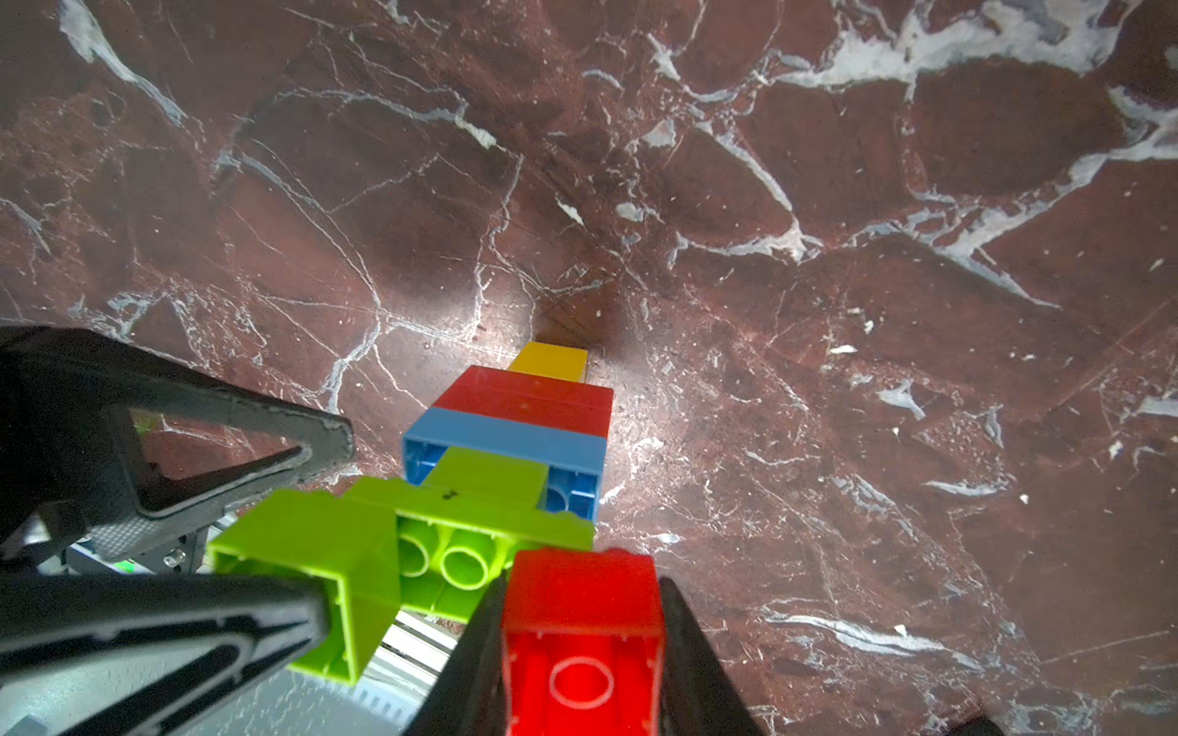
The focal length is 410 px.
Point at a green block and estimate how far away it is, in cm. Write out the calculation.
Location: (325, 538)
Edge pixels: (269, 497), (381, 638)
Apparent size = sqrt((381 - 269)^2 + (638 - 497)^2) = 180 px
Actual size: about 4.2 cm
Depth = focal length * actual size / apparent size = 410 * 4.2 / 180 = 9.6 cm
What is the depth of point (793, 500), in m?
0.231
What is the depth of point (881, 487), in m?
0.221
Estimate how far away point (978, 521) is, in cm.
21.9
